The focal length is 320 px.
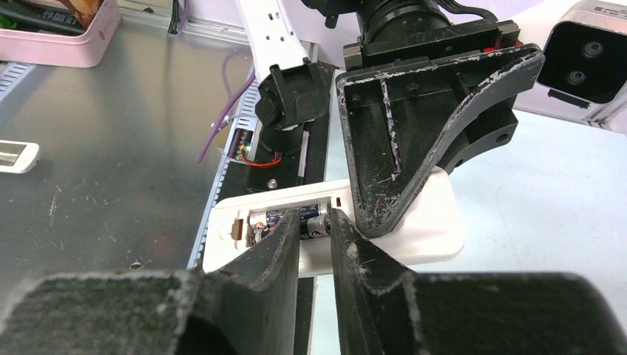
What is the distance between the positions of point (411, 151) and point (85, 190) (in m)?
0.44

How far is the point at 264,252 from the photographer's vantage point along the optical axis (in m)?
0.09

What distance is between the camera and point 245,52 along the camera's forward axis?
647 millimetres

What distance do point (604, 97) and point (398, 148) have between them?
0.13 metres

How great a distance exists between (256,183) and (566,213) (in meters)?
0.55

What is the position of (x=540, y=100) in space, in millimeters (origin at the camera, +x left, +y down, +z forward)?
(-549, -192, 768)

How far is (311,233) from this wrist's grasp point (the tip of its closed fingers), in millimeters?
10

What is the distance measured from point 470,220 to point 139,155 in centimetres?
52.2

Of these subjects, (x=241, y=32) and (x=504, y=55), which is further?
(x=241, y=32)

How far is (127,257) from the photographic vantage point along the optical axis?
379mm

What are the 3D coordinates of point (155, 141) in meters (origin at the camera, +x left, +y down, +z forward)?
(0.244, -0.057, 0.481)

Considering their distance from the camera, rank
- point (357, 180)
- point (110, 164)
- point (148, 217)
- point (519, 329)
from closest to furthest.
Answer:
1. point (519, 329)
2. point (357, 180)
3. point (148, 217)
4. point (110, 164)

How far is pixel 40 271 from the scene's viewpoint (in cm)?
35.3

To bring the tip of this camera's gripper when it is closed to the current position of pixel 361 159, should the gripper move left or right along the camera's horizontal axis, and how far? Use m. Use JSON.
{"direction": "right", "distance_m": 0.023}

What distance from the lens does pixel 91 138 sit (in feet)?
1.52

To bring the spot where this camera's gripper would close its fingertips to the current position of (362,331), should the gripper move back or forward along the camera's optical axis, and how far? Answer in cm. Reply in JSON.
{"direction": "back", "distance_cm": 9.3}

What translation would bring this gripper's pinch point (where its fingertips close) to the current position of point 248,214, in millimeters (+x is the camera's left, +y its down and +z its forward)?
(35, 2, 16)

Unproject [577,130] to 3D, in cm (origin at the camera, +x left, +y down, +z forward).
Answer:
(-59.7, -11.1, 71.9)

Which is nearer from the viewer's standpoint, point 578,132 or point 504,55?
point 504,55

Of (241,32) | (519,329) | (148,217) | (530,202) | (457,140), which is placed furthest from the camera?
(241,32)

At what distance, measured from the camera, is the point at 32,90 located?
494 mm

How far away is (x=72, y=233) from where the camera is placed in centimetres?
38.2

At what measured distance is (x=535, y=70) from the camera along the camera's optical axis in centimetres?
15.5

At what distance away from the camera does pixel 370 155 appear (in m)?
0.16

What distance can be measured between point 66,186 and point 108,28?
336mm

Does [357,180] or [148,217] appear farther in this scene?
[148,217]

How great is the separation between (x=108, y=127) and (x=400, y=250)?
50.2 centimetres
